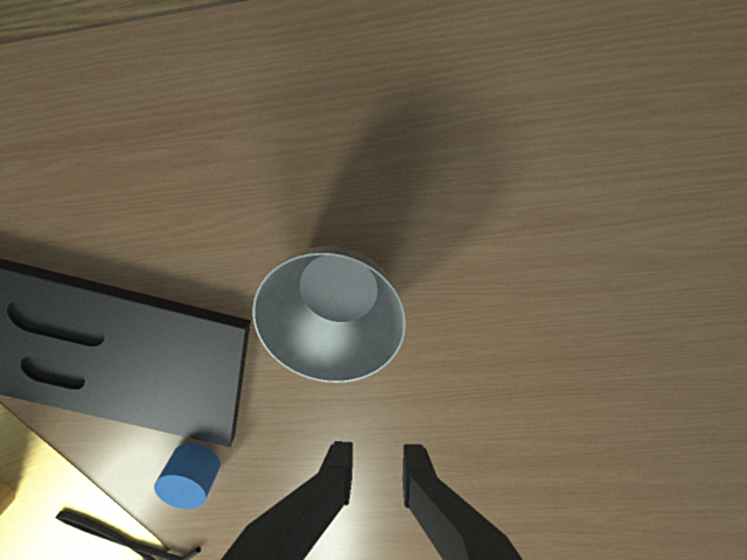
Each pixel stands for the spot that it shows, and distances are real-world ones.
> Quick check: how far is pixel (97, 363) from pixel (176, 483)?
0.106 m
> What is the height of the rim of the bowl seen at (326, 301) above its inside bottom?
0.037 m
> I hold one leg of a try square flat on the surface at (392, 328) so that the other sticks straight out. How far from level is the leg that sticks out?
20 degrees
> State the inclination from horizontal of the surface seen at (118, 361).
0 degrees
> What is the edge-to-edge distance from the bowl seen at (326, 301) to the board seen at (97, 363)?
0.030 m
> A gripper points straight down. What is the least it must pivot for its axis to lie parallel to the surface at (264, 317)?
12 degrees
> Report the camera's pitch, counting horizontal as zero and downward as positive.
62 degrees
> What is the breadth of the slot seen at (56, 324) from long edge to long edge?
0.025 m
